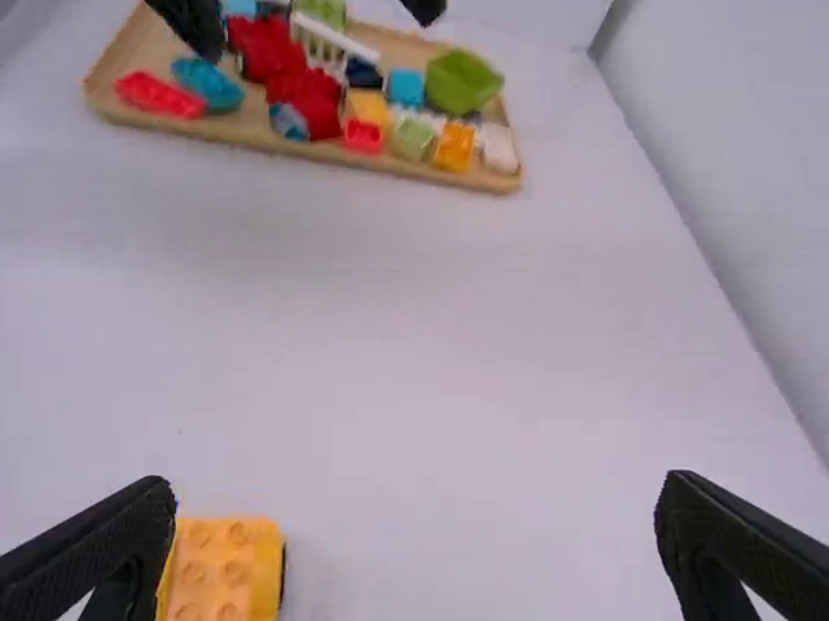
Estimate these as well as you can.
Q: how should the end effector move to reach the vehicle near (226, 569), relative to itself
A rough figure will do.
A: 8 centimeters left, 11 centimeters down and 7 centimeters forward to reach the vehicle near (226, 569).
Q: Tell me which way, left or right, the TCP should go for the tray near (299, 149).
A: It's left for the tray near (299, 149).
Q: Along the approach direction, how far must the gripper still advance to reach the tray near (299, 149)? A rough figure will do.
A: About 37 centimeters along the axis.
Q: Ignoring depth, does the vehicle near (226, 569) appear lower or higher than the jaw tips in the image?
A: The vehicle near (226, 569) is lower in the image.
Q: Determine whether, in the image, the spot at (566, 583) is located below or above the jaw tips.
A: In the image, the spot at (566, 583) is below the jaw tips.
